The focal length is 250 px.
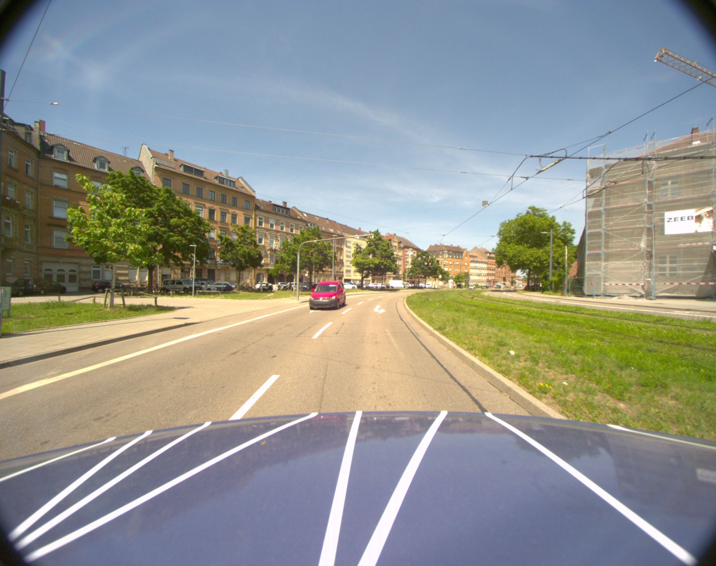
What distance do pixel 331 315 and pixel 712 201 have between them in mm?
32207

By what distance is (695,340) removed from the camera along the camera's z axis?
21.6 ft

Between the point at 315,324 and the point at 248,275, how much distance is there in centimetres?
4388

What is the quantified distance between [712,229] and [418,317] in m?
28.5

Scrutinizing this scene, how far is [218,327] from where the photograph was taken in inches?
397

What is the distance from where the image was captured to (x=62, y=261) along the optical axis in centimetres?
3053

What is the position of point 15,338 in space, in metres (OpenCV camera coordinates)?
(-9.62, 1.46, 7.03)

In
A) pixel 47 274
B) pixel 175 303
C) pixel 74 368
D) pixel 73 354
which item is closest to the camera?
pixel 74 368

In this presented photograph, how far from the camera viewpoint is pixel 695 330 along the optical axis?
28.0 ft

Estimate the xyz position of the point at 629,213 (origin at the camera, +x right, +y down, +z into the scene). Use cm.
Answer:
(2526, -672, 2348)

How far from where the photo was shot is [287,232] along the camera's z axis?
56.1 meters

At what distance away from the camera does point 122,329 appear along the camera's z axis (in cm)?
886

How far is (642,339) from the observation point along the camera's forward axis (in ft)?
23.2

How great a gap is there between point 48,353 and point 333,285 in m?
12.0

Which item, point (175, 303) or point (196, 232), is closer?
point (175, 303)

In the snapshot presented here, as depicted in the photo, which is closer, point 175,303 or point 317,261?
point 175,303

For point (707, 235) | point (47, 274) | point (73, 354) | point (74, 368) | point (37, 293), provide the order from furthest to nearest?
point (47, 274) > point (37, 293) > point (707, 235) > point (73, 354) > point (74, 368)

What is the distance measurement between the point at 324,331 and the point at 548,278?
39.0 meters

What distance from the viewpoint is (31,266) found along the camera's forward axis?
28.3m

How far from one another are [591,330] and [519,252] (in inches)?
1799

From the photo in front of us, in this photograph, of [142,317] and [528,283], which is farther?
[528,283]

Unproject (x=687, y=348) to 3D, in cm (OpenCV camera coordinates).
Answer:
(782, 150, 600)

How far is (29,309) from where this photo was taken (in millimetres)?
13126
